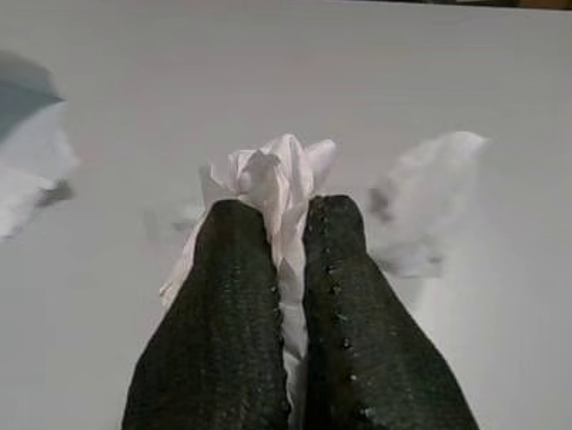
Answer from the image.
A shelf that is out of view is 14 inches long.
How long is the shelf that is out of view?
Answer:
14 inches
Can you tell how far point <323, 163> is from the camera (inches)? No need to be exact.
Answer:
4 inches
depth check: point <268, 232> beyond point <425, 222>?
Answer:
no
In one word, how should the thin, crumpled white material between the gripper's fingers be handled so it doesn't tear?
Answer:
Gently
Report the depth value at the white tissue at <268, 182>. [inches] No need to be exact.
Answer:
4 inches
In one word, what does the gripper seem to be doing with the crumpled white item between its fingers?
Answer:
Grasping
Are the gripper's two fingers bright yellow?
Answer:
No, the gripper's fingers are dark, close to black.
